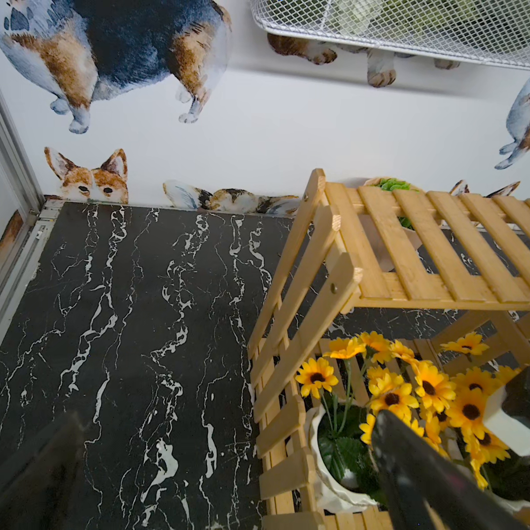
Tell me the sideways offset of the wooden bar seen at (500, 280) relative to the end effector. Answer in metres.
Right by 0.173 metres.
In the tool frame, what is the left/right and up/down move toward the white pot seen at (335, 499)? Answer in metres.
Right by 0.097 metres; down by 0.214 metres.
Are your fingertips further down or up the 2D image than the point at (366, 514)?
Up.
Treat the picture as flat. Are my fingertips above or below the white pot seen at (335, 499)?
Above.
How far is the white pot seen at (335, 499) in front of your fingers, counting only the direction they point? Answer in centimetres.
Roughly 8.4 centimetres.
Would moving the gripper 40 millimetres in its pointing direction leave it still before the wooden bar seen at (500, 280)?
Yes.
